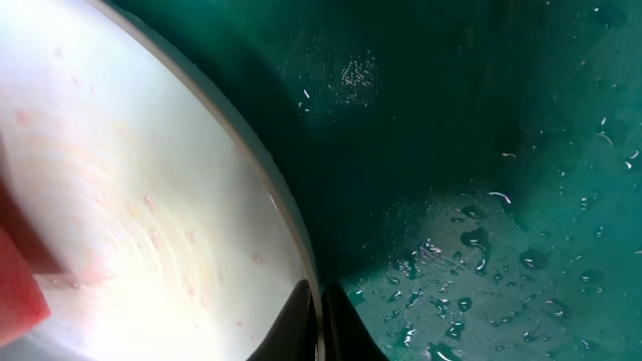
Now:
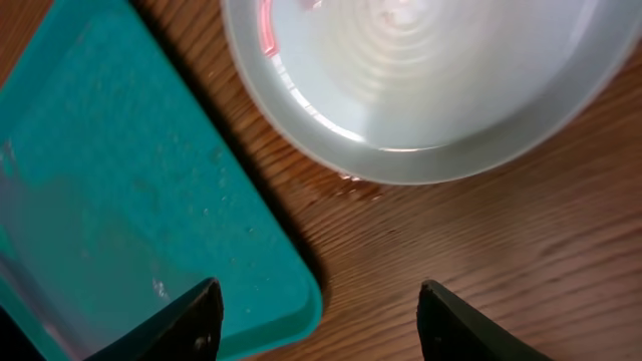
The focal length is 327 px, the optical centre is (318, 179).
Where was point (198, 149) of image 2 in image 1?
out of view
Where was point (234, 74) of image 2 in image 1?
out of view
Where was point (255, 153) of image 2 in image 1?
out of view
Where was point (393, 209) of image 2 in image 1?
out of view
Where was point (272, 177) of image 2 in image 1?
out of view
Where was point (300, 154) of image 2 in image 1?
out of view
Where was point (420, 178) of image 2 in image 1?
out of view
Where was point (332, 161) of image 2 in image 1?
out of view
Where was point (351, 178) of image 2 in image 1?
out of view
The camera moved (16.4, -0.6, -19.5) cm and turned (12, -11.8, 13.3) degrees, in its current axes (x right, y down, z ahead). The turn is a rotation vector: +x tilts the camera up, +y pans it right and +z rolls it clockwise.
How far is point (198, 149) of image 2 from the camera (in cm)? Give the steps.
In image 1: out of view, so can't triangulate
Depth ≈ 24.2 cm
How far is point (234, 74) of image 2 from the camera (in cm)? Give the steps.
In image 1: out of view, so can't triangulate
Depth ≈ 21.7 cm
